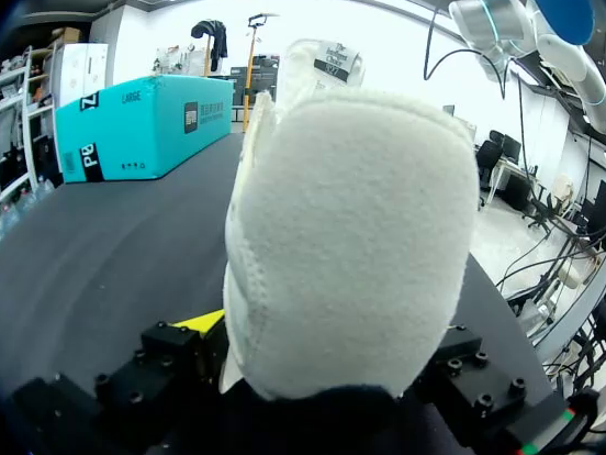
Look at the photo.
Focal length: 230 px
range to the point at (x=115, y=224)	7.4 inches
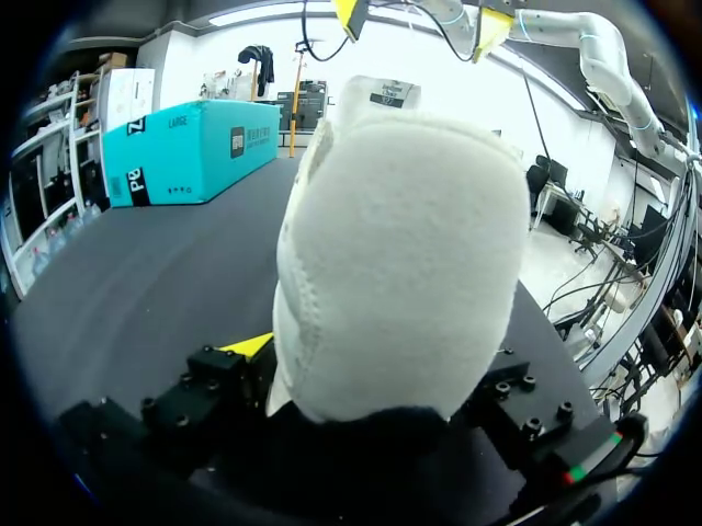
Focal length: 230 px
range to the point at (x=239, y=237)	8.6 inches
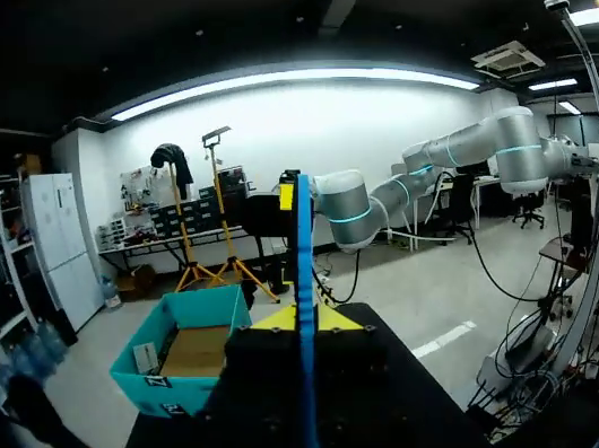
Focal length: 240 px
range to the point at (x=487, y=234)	109.0 inches
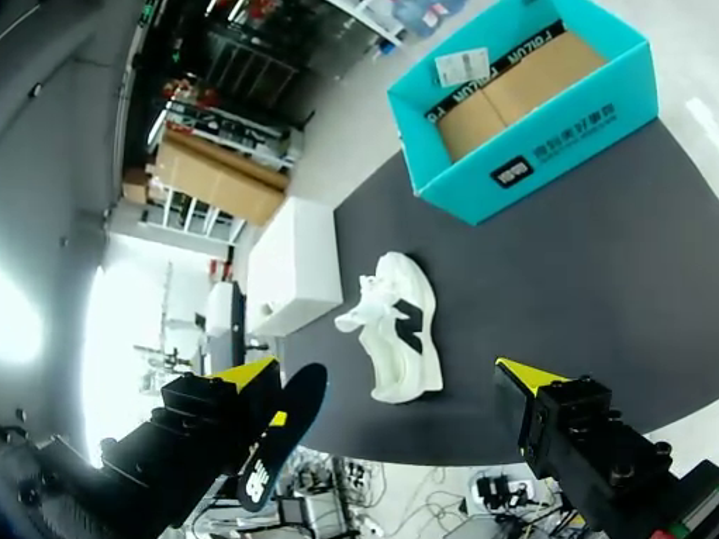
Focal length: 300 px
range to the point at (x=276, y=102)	162.9 inches
